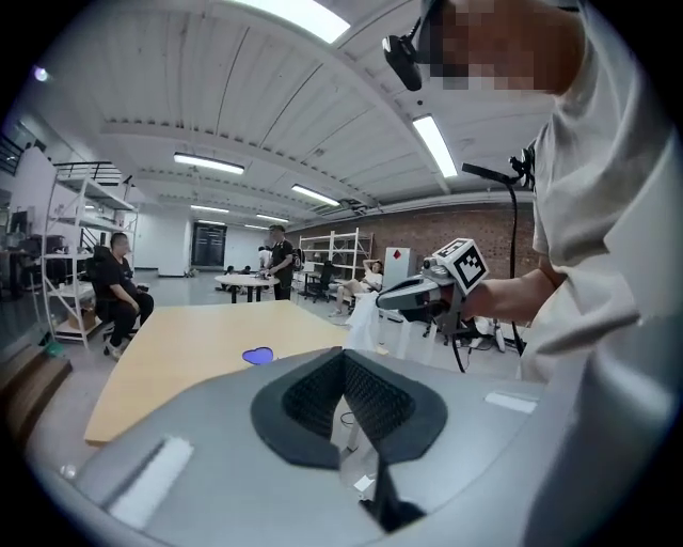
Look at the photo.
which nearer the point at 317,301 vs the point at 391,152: the point at 391,152
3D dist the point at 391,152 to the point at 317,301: 3.9 m
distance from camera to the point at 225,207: 4.7 m
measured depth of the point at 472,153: 1.7 m
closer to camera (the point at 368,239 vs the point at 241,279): the point at 241,279
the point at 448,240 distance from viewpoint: 3.0 m
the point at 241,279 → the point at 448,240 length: 4.0 m
